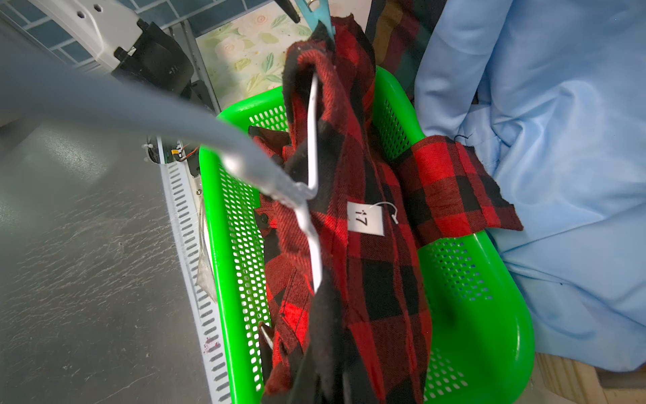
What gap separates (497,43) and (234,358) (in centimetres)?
34.2

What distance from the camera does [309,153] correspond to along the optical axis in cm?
10.8

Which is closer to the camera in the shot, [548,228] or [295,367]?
[295,367]

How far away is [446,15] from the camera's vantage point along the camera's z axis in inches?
6.18

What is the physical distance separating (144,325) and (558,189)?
53.8cm

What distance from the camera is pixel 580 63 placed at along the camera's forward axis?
190 millimetres

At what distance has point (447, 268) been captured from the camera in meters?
0.252

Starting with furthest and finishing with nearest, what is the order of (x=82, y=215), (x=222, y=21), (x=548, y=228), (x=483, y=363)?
(x=222, y=21) > (x=82, y=215) > (x=548, y=228) > (x=483, y=363)

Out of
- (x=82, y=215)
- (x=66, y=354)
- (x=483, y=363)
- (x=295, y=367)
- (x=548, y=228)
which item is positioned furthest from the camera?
(x=82, y=215)

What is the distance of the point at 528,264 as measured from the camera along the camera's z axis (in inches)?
9.56

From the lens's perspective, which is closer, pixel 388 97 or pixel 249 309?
pixel 249 309

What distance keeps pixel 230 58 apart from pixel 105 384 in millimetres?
551

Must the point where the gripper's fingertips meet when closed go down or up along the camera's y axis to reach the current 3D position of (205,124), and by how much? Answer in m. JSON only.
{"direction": "up", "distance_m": 0.072}

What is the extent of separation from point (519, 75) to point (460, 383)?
0.844ft

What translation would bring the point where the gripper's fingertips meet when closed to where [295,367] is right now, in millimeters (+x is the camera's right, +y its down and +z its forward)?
(-15, 19, 11)

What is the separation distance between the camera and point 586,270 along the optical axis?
228 millimetres

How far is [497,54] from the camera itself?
19.3 centimetres

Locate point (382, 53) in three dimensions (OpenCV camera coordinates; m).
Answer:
(0.086, -0.217, 0.342)

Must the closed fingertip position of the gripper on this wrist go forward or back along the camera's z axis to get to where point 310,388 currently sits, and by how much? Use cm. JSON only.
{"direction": "back", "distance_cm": 3.1}

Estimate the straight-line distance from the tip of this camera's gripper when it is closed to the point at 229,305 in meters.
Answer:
0.163

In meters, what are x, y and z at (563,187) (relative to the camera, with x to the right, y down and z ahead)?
(0.241, -0.020, 0.230)

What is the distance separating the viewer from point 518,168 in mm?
246

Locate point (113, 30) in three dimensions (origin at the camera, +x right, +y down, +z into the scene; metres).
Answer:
(-0.230, -0.179, 0.246)

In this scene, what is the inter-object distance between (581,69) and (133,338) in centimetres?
58.3

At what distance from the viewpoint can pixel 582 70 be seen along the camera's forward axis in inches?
7.69

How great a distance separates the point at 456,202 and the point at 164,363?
40.8cm

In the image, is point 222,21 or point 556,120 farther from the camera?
point 222,21
